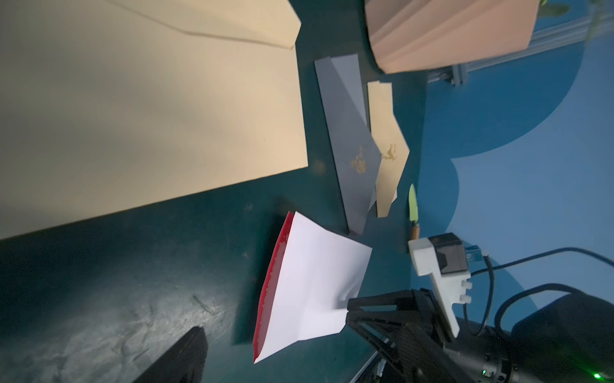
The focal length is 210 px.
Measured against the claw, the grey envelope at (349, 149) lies right.
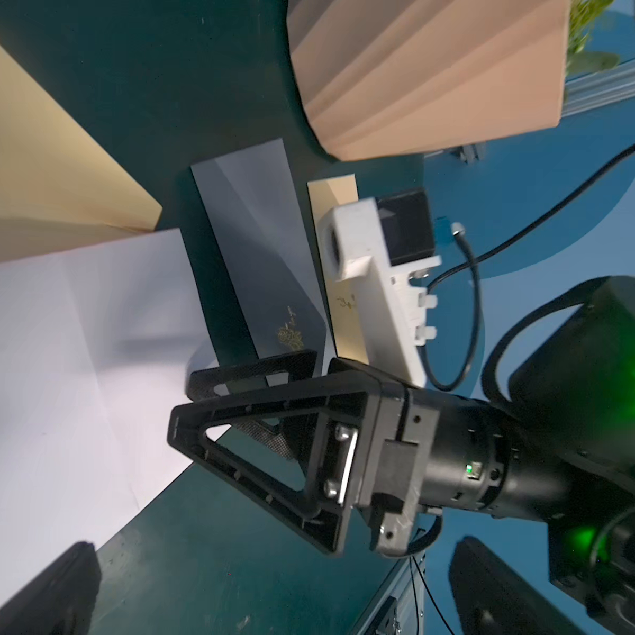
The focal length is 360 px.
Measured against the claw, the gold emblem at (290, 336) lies right.
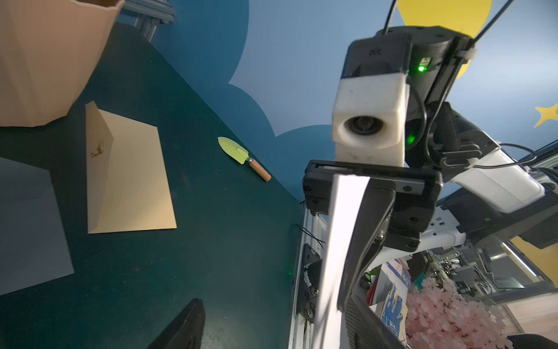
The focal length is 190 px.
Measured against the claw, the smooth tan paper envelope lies left.
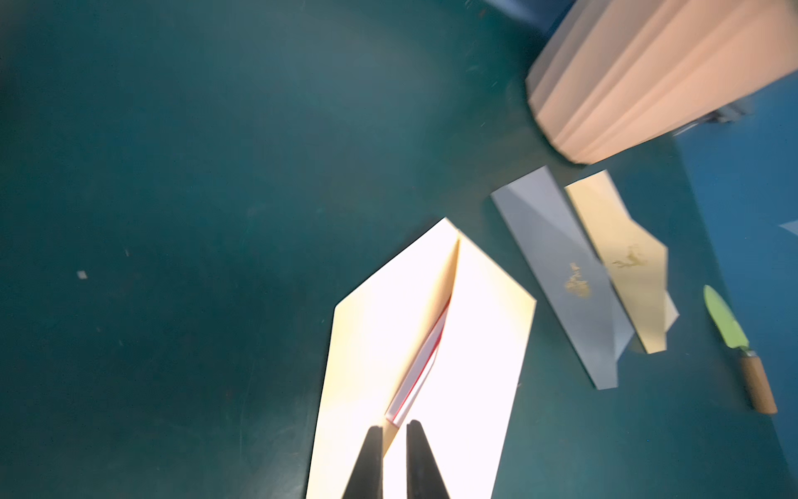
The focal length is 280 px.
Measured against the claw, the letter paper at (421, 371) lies right.
